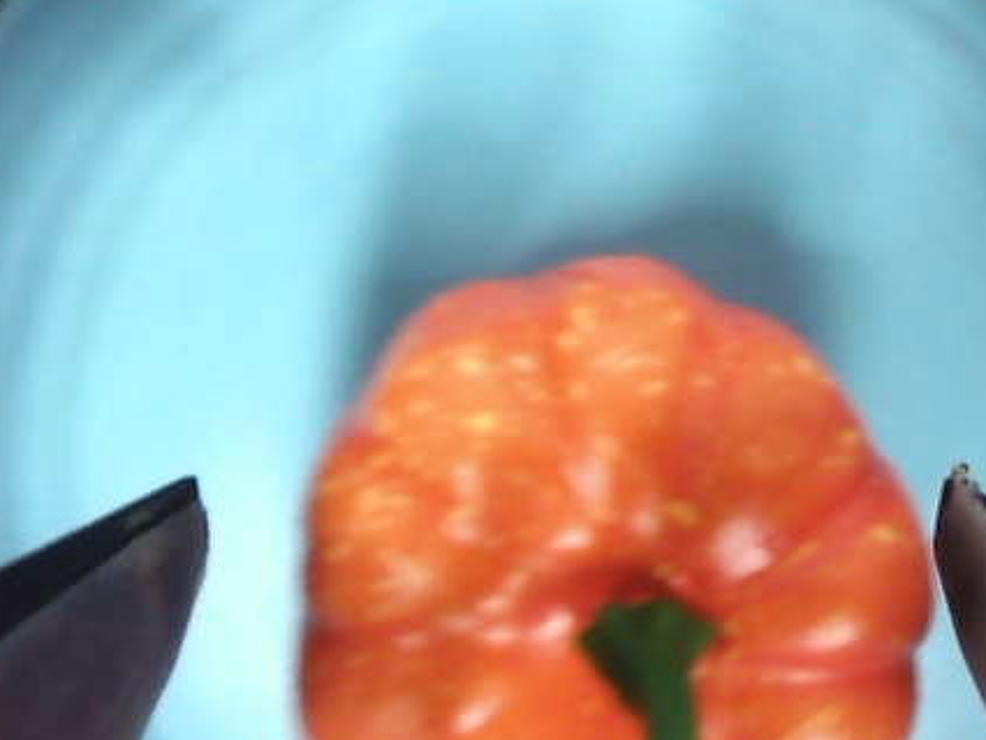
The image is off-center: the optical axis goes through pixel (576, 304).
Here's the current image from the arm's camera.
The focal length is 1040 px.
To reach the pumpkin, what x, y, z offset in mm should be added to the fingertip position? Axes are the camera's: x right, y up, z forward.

(4, 4, -26)

